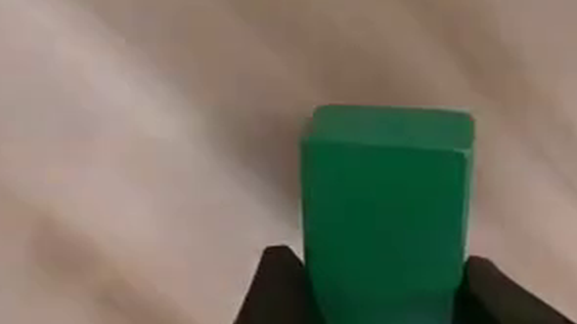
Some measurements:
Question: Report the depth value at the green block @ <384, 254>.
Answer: 9.4 cm

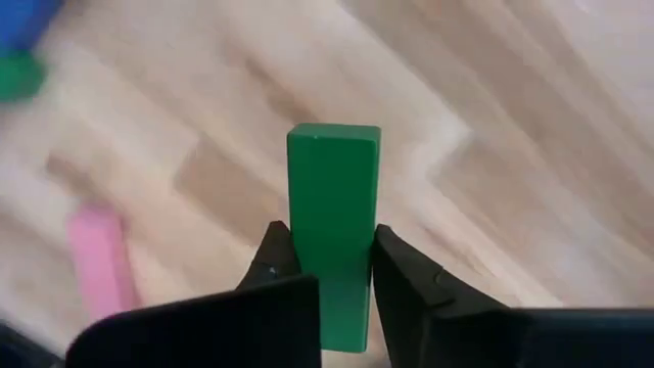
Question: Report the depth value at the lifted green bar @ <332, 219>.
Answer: 9.1 cm

